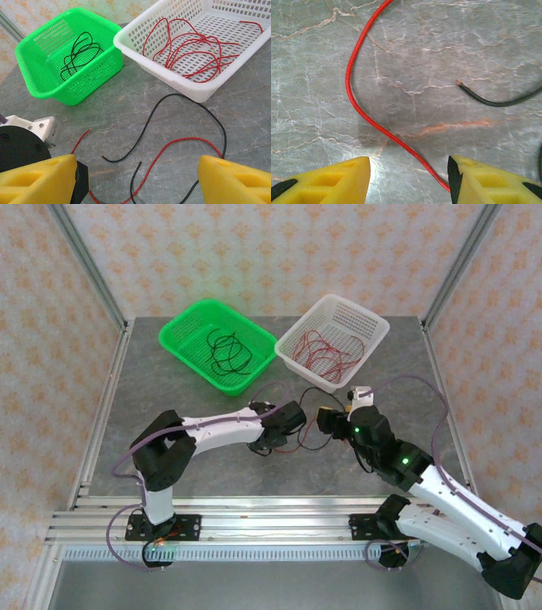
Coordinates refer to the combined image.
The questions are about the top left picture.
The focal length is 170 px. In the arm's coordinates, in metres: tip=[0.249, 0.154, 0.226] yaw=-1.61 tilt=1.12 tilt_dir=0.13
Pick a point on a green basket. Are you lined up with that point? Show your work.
Green basket: at (97, 71)
Going straight down, the gripper lands at: (181, 201)
Gap right in the image ≈ -0.152 m
Gap up in the image ≈ 0.270 m
Image right, in the arm's axes = (cos(yaw), sin(yaw)) = (cos(-1.61), sin(-1.61)) = (-0.039, -0.999)
Image up, in the arm's axes = (-sin(yaw), cos(yaw)) = (0.999, -0.039)
Move = gap right × image right + gap up × image up = -0.152 × (-0.039, -0.999) + 0.270 × (0.999, -0.039) = (0.276, 0.141) m
Goal = tip + move = (0.249, 0.154) + (0.276, 0.141) = (0.525, 0.295) m
Distance to move = √(0.276² + 0.141²) = 0.310 m
Lined up (within 0.02 m)? 0.310 ≥ 0.02, so no
